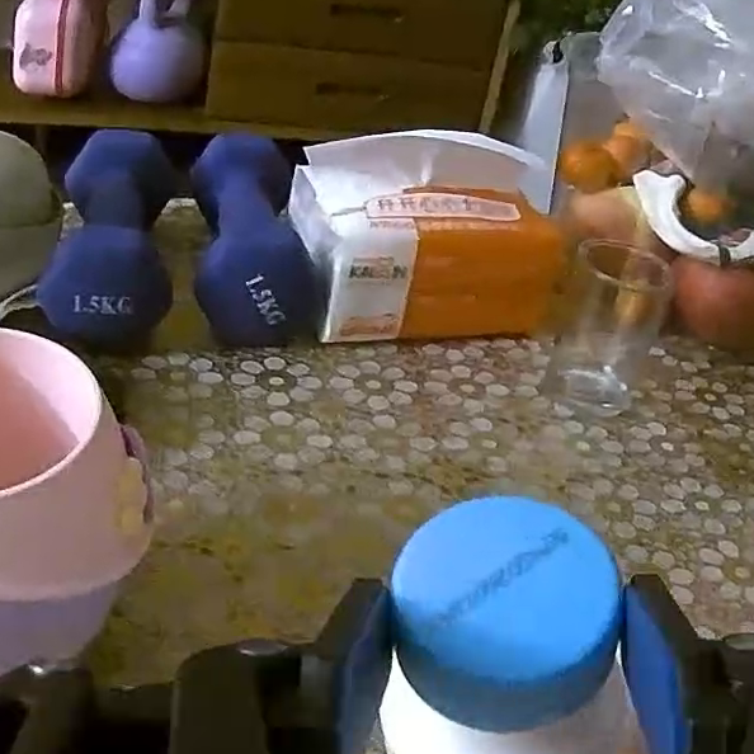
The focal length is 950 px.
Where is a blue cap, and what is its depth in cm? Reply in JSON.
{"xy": [504, 592], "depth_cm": 13.6}
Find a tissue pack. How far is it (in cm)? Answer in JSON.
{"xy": [420, 230], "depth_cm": 47.9}
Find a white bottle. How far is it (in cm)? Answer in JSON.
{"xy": [504, 706], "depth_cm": 13.1}
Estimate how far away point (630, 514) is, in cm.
43.8
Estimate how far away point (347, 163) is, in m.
0.483
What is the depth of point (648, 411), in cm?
51.6
